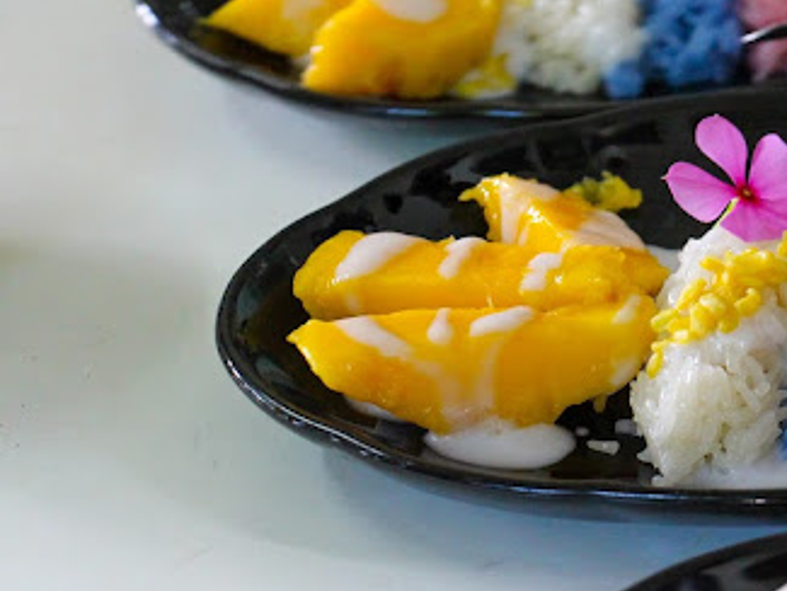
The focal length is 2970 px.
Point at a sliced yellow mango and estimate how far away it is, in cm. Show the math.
Pixel: (463, 274)
Edges: (299, 274), (667, 274)
Size in the image = 667 − 299 = 368 px
Physical size ≈ 7.8 cm
Distance from the camera = focal length × physical size / size in the image = 2970 × 7.8 / 368 = 63.0 cm
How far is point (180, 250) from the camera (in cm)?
69.4
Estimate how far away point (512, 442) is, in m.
0.61
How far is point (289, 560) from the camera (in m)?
0.60
